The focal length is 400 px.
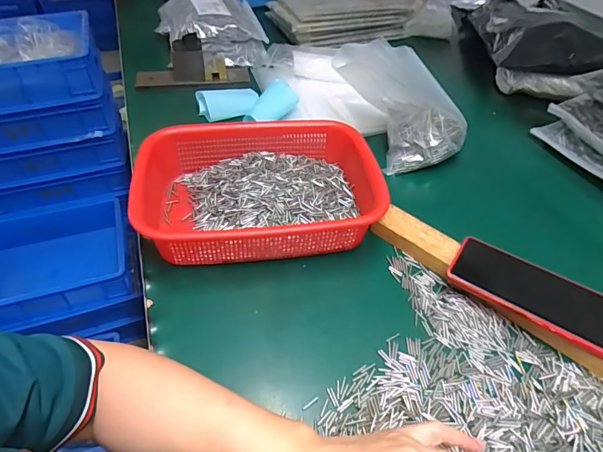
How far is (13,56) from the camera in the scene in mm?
940

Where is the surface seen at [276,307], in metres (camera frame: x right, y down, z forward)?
(-0.028, 0.088, 0.436)

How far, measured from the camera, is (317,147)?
0.573 meters

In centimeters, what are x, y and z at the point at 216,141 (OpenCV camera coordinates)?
(-11.9, -11.8, 55.2)

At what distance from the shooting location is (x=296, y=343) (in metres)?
0.407

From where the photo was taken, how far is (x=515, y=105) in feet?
2.515

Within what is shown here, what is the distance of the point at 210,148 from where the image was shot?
0.558 meters

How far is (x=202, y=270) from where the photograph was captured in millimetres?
463

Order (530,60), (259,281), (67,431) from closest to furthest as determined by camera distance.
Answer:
1. (67,431)
2. (259,281)
3. (530,60)

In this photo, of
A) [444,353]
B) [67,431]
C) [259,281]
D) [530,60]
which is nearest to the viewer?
[67,431]

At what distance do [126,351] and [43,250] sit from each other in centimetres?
98.2

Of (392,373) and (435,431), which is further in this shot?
(392,373)

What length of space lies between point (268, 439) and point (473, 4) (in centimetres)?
112.6

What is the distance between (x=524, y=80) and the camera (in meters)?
0.753

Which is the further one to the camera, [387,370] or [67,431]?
[387,370]

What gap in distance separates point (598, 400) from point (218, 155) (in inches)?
19.86

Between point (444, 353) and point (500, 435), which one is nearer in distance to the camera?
point (500, 435)

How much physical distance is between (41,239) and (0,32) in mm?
550

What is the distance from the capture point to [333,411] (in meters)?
0.359

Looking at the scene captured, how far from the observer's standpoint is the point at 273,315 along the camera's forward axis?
1.403 feet

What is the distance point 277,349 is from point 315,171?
255 mm

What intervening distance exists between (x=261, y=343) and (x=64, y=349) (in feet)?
0.580

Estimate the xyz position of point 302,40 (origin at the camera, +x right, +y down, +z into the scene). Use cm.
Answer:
(0.0, -41.0, 88.4)
